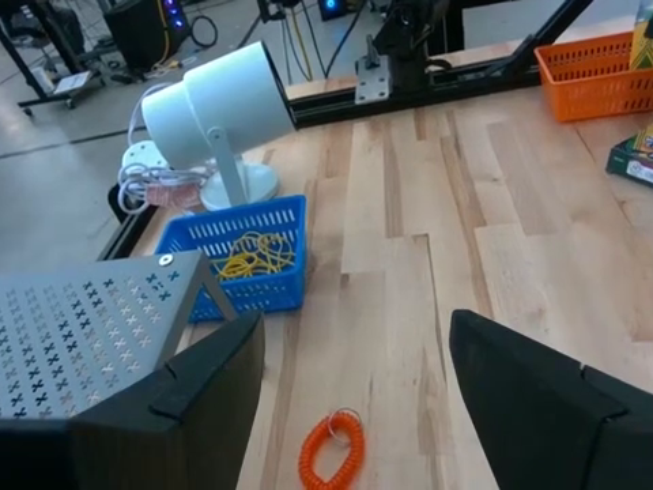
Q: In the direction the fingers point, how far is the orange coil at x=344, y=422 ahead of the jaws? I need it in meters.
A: 0.15
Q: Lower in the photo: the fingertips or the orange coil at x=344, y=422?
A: the orange coil at x=344, y=422
